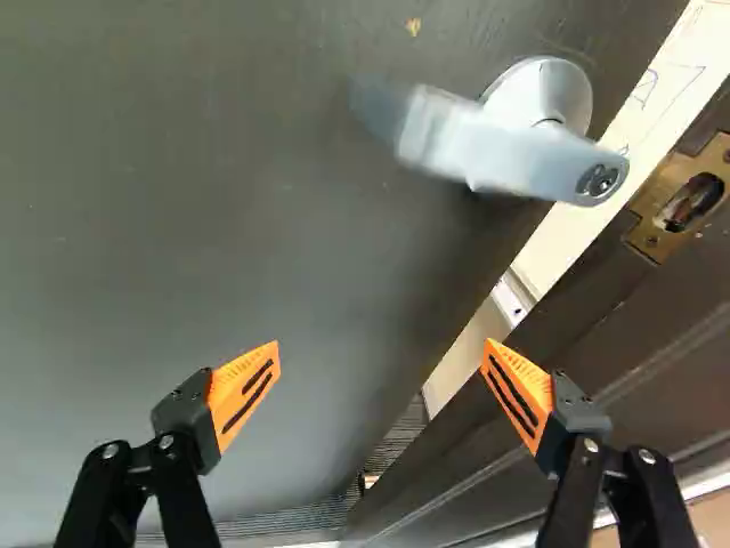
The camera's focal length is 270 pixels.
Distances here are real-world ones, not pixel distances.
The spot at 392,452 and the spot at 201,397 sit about 99 cm from each other.
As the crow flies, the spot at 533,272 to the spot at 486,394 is 45 cm.
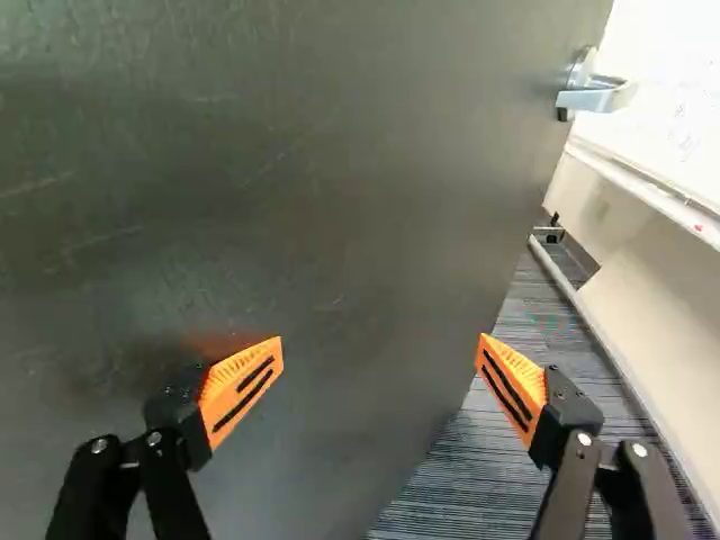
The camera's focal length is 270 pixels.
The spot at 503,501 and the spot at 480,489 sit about 7 cm from each other.
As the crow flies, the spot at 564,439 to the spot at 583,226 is 201 cm.
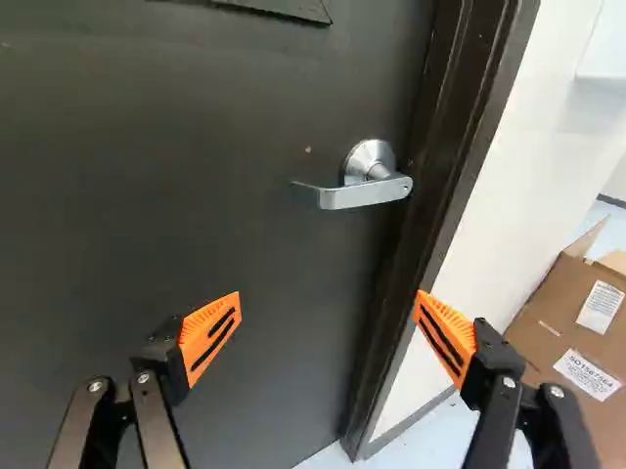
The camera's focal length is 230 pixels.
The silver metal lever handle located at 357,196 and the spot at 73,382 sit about 40 cm from each other.
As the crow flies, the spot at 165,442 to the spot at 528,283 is 92 cm.
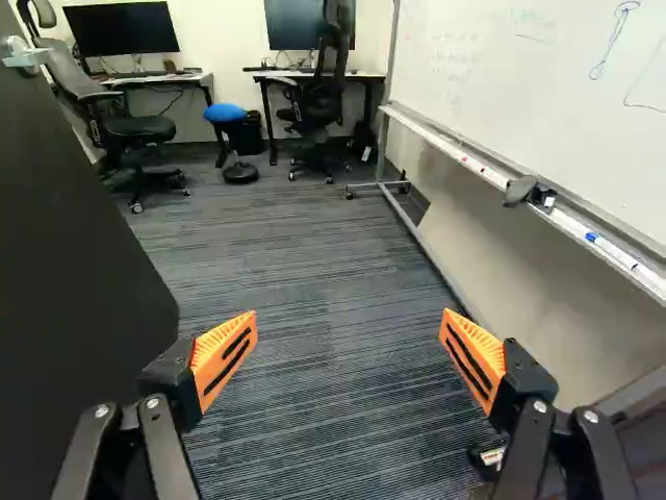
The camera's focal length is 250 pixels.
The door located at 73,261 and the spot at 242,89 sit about 285 cm from each other.
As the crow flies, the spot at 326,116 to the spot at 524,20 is 162 cm.
